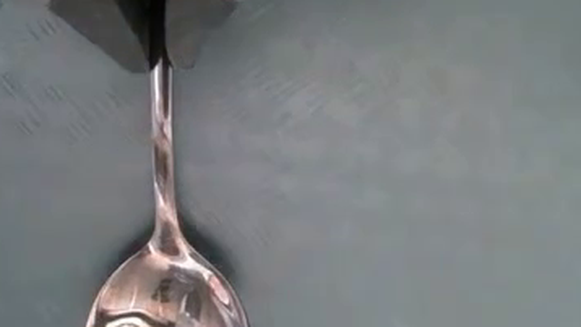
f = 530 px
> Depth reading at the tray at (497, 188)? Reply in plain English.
The tray at (497, 188) sits about 5.6 in away.
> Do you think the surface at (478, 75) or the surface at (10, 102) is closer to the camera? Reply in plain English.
The surface at (10, 102).
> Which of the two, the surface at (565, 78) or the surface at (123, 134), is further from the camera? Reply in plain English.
the surface at (565, 78)
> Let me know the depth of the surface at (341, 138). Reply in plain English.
Roughly 5.2 in from the viewpoint.
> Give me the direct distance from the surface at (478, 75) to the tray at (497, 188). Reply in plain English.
Close to 1.2 in.
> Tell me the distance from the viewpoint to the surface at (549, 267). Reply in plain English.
Somewhere near 5.9 in.
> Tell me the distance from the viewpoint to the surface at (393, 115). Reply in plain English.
Around 5.2 in.
